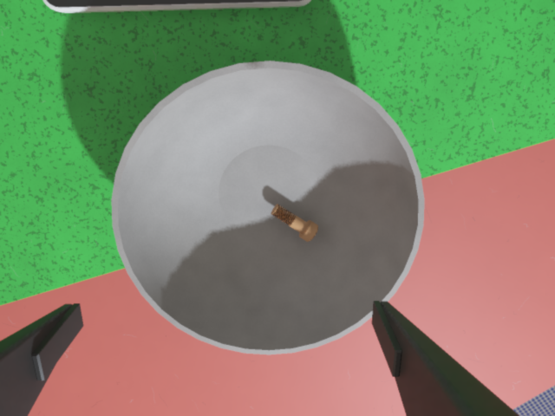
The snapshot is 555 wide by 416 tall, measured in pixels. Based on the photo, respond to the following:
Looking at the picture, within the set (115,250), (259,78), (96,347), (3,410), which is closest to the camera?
(3,410)

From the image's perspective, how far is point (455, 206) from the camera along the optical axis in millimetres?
272

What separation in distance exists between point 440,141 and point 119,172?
0.607 feet

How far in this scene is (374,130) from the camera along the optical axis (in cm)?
21.8

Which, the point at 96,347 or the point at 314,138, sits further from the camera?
the point at 96,347

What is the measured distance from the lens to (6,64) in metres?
0.236

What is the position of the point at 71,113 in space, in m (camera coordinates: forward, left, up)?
(0.246, 0.120, 0.055)

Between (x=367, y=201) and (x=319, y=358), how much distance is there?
5.11 inches

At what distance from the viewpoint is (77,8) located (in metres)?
0.221

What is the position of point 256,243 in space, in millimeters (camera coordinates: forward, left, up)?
(271, 14, -23)

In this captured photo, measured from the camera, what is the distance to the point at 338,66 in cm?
24.1

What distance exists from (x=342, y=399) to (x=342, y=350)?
4.5 cm

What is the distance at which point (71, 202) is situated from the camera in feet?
0.865

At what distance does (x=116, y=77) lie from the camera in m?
0.240

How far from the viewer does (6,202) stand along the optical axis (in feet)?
0.861

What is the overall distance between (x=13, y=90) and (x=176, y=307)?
15.5 cm

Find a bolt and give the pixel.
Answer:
(296, 223)

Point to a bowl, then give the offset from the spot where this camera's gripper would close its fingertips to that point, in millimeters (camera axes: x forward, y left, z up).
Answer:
(230,190), offset (111, 12, 48)

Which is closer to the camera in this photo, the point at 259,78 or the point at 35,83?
the point at 259,78
